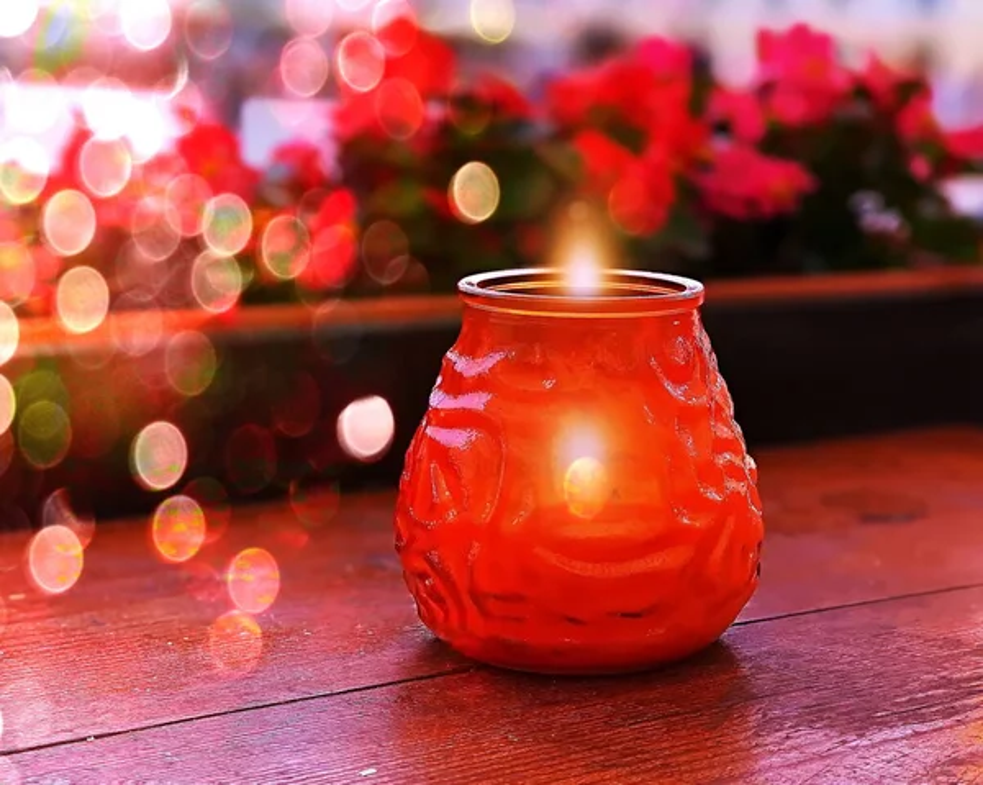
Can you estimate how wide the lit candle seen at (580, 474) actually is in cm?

9.2 cm.

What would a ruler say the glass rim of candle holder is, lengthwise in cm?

6.6 cm.

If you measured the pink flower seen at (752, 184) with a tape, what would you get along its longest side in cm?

5.4 cm.

